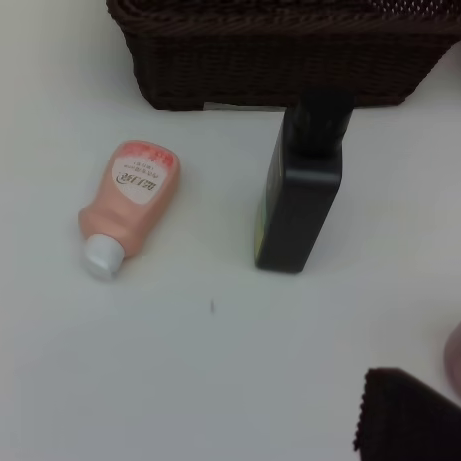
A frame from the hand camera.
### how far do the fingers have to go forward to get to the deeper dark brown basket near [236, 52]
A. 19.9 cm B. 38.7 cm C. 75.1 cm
B

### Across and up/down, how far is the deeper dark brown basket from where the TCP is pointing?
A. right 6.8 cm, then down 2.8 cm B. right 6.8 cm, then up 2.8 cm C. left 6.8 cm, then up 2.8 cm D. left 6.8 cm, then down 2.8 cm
B

